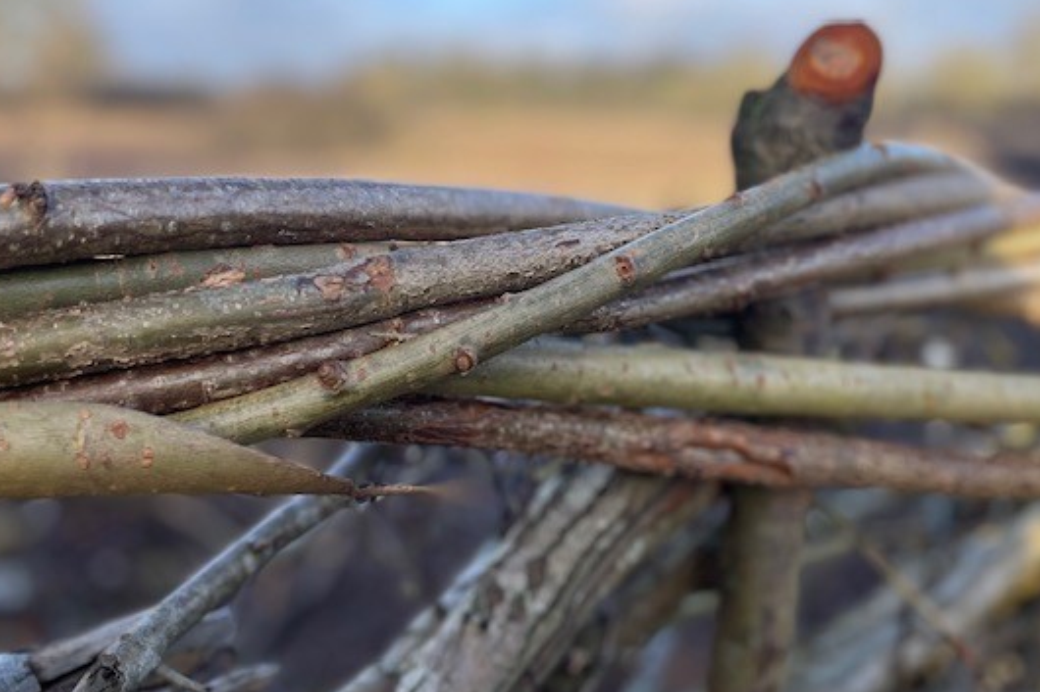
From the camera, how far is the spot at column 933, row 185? 40.4 inches
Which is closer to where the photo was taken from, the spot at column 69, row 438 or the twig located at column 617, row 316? the spot at column 69, row 438
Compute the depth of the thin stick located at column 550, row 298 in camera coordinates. 29.9 inches
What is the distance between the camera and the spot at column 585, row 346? 33.9 inches
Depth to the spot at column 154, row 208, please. 29.5 inches
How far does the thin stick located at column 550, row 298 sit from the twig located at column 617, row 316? 3.1 inches
